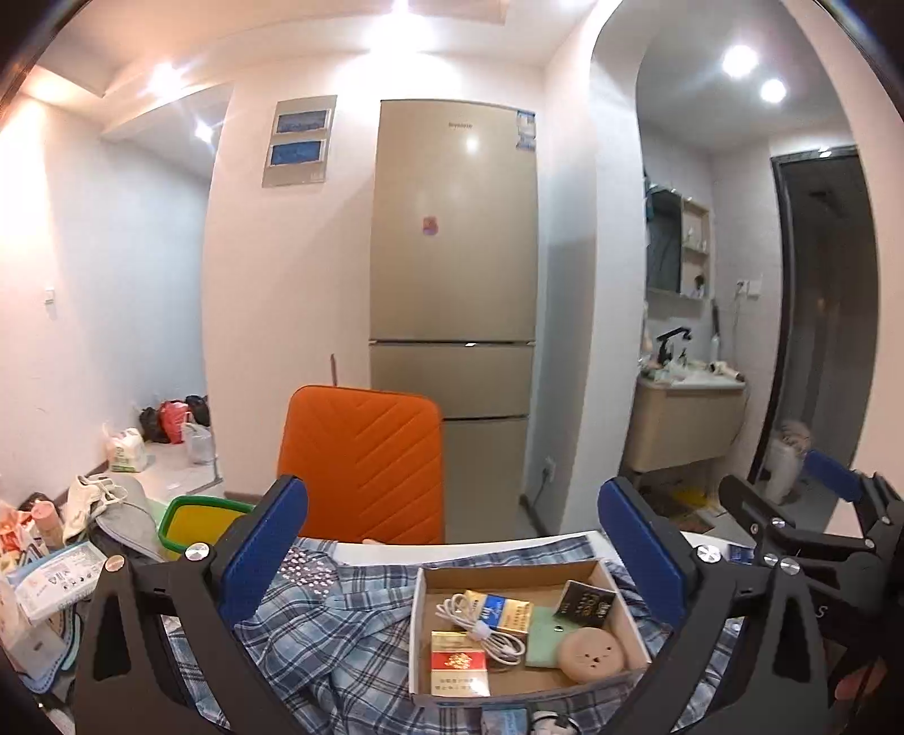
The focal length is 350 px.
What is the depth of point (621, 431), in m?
1.275
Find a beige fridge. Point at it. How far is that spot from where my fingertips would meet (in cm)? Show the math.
Where the fingertips would meet: at (449, 468), depth ≈ 13.1 cm
Beige fridge: at (453, 241), depth ≈ 96.9 cm
Ahead = object depth − fingertip depth = 96.9 − 13.1 = 83.8 cm
Right of the fingertips ≈ 0.9 cm
Down from the fingertips ≈ -43.6 cm
Straight-line distance = √(ahead² + right² + down²) = √(83.8² + 0.9² + (-43.6)²) = 94.5 cm
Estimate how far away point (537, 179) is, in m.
0.956
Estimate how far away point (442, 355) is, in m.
1.040
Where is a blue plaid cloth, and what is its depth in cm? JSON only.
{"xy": [334, 657], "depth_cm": 25.0}
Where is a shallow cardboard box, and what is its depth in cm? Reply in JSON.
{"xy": [538, 585], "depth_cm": 38.6}
